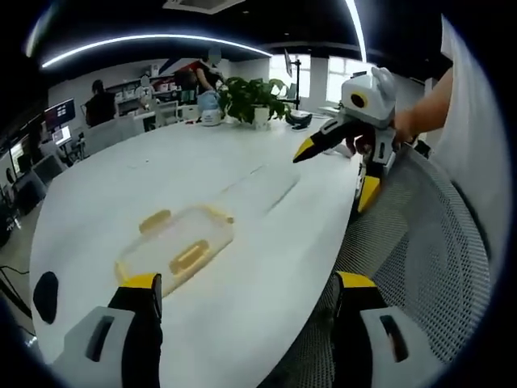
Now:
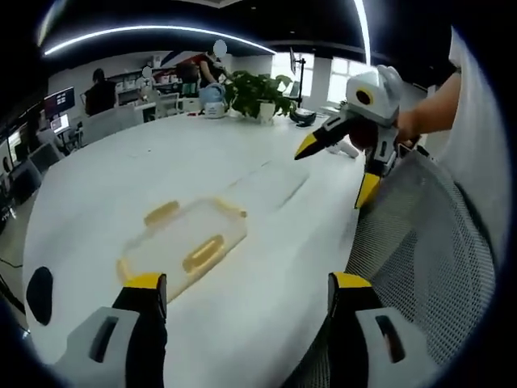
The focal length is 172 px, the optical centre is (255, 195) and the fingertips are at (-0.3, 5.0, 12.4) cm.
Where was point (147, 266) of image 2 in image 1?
[143, 268]
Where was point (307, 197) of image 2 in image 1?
[297, 201]
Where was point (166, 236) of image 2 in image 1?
[159, 241]
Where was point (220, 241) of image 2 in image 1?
[204, 245]
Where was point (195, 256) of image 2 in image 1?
[180, 259]
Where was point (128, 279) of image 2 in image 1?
[124, 279]
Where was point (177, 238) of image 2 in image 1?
[168, 243]
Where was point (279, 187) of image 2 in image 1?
[269, 192]
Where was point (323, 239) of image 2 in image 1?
[316, 241]
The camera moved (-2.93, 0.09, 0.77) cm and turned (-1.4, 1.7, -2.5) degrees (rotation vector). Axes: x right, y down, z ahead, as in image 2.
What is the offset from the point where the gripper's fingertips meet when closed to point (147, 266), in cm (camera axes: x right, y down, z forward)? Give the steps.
Same point in image 1: (143, 268)
Lens distortion: too large to triangulate
Estimated depth ≈ 17.3 cm
Right of the camera ≈ -13.7 cm
Down from the camera ≈ 9.0 cm
Offset = (right, down, depth) - fingertips = (-13.7, 9.0, 17.3) - (-0.3, 5.0, 12.4) = (-13.4, 4.0, 4.9) cm
Is that point where the fingertips would close? no
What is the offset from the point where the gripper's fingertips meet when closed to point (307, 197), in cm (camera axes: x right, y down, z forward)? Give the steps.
Same point in image 1: (297, 201)
Lens distortion: small
With the camera's turn undone = (297, 201) rotated by (1.4, -1.7, 2.5) degrees = (291, 198)
Disparity in x = 291 - 307 = -16 px
Pixels from centre = 291 - 255 = 36 px
Depth = (focal length · move right - pixels from centre · move ahead) / disparity = (172 · (-2.93) - 36 · 0.77) / (-16) = (-503.96 - 27.72) / (-16) = -531.68 / (-16) = 33.2 cm
Right of the camera ≈ 10.4 cm
Down from the camera ≈ 0.4 cm
Offset = (right, down, depth) - fingertips = (10.4, 0.4, 33.2) - (-0.3, 5.0, 12.4) = (10.7, -4.6, 20.8) cm
Is that point where the fingertips would close? no
